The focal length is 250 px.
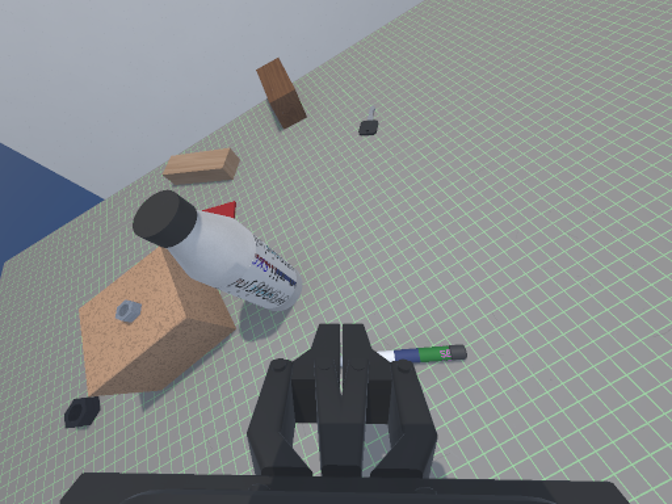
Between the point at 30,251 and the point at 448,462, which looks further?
the point at 30,251

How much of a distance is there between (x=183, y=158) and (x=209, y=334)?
27.3 centimetres

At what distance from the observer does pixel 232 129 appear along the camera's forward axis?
40.6cm

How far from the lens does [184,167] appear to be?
359 mm

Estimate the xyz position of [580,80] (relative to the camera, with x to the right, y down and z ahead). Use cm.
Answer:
(25.8, -18.0, 26.6)

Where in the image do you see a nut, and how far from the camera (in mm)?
(125, 309), 216 mm

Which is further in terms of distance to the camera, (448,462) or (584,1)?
(584,1)

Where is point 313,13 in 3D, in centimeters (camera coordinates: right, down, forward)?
(-5.6, -57.8, 61.4)

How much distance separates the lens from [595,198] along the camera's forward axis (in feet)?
0.71

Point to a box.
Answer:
(156,334)

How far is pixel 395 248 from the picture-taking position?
9.72 inches

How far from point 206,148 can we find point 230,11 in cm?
38.6

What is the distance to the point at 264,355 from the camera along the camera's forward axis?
0.787 feet

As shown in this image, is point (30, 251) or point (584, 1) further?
point (30, 251)

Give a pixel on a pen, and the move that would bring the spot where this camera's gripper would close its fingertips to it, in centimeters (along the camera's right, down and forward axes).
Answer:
(425, 353), offset (6.7, 3.8, 8.3)

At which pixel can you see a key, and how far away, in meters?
(369,124), 0.321 meters

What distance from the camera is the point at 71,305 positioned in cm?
34.2

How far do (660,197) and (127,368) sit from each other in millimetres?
447

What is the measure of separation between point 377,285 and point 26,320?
0.49 meters

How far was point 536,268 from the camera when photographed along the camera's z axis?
0.21 meters

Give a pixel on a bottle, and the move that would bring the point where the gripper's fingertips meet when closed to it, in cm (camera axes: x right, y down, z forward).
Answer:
(218, 251), offset (-7.5, -4.1, 4.6)

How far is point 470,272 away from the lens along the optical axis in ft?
0.72

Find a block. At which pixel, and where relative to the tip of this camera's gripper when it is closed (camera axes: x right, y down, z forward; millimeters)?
[202,167], offset (-185, -157, 236)
